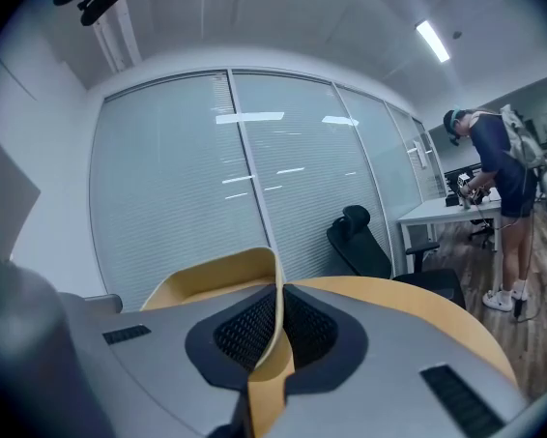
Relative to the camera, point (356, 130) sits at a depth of 111.9 cm.
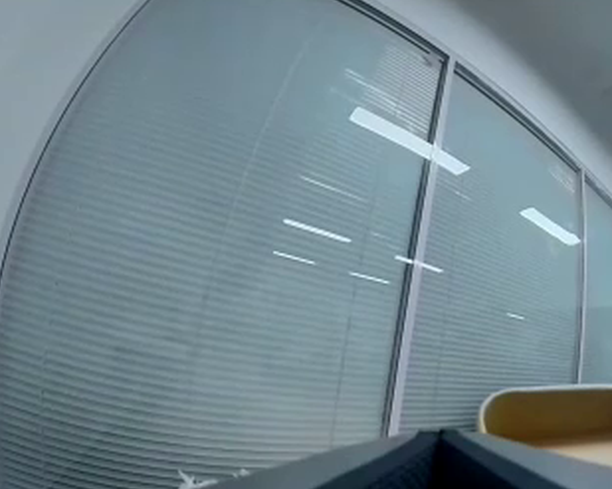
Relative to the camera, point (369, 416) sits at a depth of 75.3 cm.
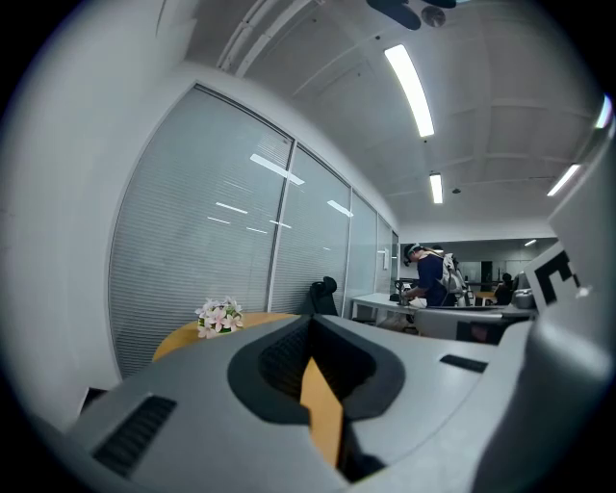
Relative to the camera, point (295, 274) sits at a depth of 127.8 cm.
